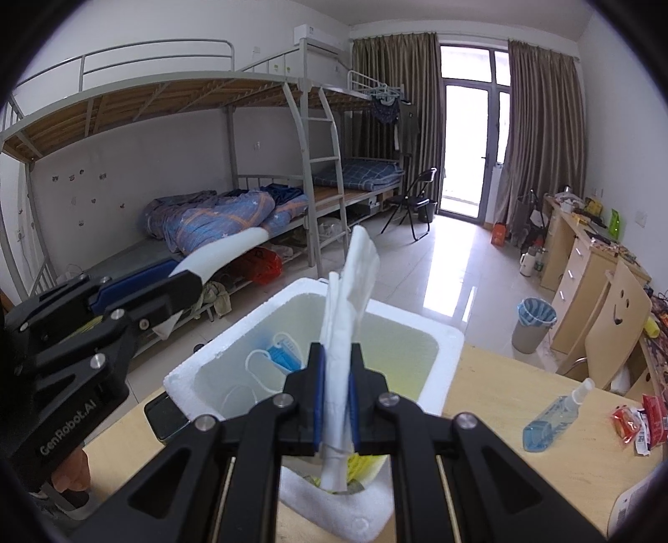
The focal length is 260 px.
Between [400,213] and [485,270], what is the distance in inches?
59.57

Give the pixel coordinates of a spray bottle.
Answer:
[555, 416]

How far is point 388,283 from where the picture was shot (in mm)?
1927

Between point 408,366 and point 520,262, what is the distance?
2.65 m

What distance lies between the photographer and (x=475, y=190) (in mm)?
3006

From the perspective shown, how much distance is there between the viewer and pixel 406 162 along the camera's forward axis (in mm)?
3129

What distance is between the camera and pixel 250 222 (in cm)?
133.5

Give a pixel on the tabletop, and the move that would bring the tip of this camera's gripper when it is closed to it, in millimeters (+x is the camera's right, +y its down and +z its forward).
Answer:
(493, 401), offset (227, 132, 159)

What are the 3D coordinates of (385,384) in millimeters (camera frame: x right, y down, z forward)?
(19, 38, 92)

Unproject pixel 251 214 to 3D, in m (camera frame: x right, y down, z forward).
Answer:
(-0.463, -0.392, 1.350)

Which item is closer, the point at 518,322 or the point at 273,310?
the point at 273,310

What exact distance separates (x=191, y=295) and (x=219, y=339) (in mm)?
88

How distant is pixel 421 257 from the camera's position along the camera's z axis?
2.31 m

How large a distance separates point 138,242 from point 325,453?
2.23 meters

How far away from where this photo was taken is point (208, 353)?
178 millimetres

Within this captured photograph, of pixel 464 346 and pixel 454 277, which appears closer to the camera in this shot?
pixel 464 346

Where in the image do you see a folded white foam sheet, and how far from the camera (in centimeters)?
(355, 284), 13.1 centimeters

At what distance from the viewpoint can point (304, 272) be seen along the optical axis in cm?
207.8

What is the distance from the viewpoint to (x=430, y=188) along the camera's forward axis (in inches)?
122.60

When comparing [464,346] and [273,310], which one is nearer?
[273,310]
